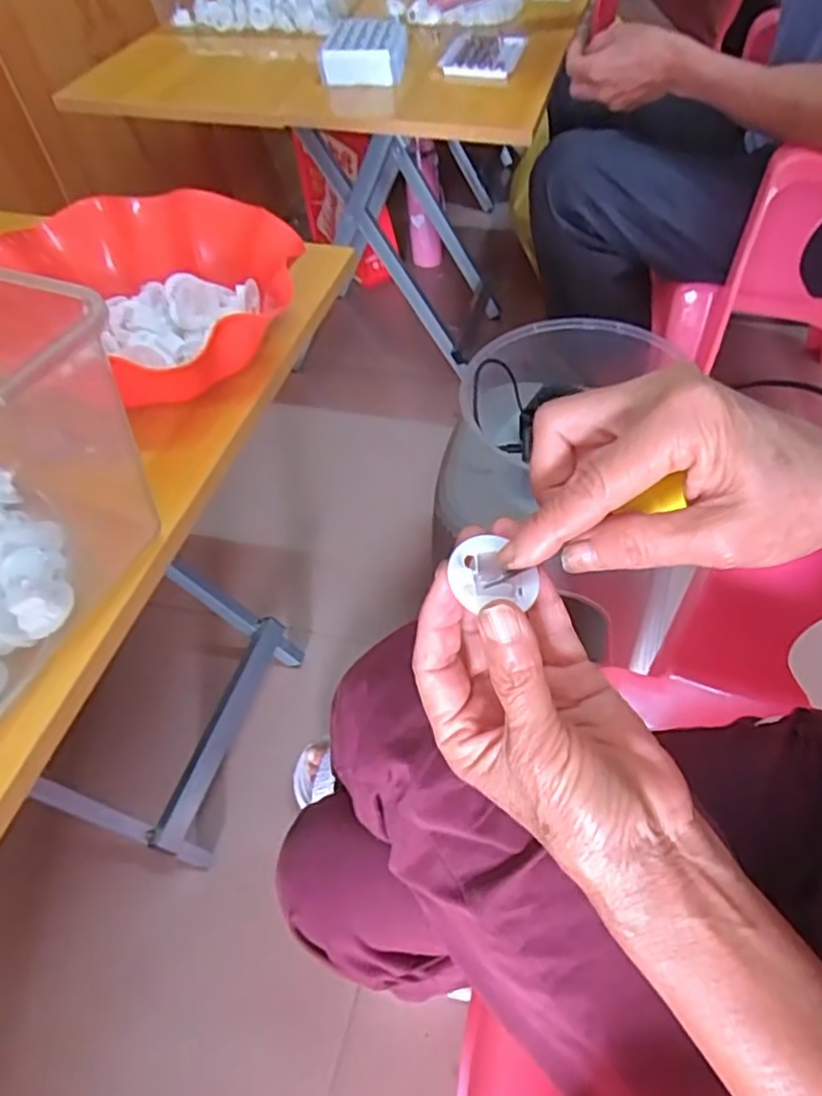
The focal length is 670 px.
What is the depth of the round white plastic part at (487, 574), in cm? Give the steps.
Endpoints: (446, 574), (539, 574)
True span ~ 3.3 cm
Span in the image = 539 - 446 = 93 px
Distance = focal length * true span / span in the image = 670 * 3.3 / 93 = 23.8 cm
